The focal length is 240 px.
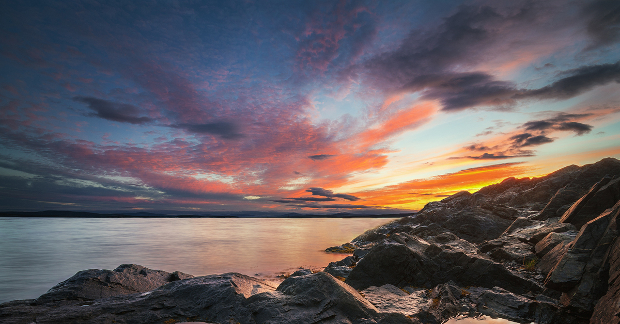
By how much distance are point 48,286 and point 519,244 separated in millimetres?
40013

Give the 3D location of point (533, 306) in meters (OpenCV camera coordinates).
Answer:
(9.59, 6.20, 10.34)

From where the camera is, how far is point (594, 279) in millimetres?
10172

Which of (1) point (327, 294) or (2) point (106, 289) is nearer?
(1) point (327, 294)

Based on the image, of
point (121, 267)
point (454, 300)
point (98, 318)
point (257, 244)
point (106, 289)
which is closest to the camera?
point (98, 318)

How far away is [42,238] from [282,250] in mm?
58675

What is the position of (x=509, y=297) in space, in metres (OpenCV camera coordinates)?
(9.14, 6.25, 11.08)

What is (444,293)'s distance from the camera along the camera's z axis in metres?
11.5

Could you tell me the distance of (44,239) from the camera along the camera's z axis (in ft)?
176

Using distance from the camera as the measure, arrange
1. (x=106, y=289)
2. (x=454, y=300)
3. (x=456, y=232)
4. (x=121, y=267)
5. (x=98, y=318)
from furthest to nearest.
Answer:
1. (x=456, y=232)
2. (x=121, y=267)
3. (x=106, y=289)
4. (x=454, y=300)
5. (x=98, y=318)

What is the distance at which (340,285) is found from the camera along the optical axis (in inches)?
415

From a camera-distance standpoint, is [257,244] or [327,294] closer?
[327,294]

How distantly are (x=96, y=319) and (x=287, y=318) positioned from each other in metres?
7.41

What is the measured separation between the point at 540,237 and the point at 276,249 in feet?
116

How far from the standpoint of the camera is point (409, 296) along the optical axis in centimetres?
1223

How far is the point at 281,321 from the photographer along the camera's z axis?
858 cm

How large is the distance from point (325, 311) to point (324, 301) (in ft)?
1.55

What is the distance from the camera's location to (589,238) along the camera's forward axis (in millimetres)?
12023

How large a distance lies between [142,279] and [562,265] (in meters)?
23.1

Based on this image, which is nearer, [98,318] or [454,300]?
[98,318]

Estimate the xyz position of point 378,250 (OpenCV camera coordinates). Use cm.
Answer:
(450, 582, 1577)

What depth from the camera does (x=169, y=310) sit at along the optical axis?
33.6ft

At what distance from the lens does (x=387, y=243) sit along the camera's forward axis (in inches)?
635
